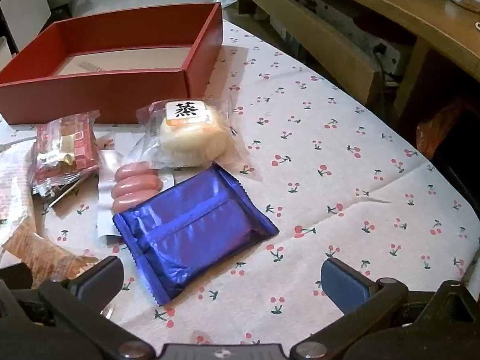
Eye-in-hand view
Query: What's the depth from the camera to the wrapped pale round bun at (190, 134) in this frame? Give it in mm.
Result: 244 mm.
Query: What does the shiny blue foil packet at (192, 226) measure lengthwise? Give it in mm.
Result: 101 mm.
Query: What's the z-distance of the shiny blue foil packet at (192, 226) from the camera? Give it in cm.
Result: 21.9 cm.
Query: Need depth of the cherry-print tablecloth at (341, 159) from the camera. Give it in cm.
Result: 27.0 cm.
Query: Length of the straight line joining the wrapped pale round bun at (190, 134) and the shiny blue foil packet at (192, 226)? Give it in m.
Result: 0.076 m.
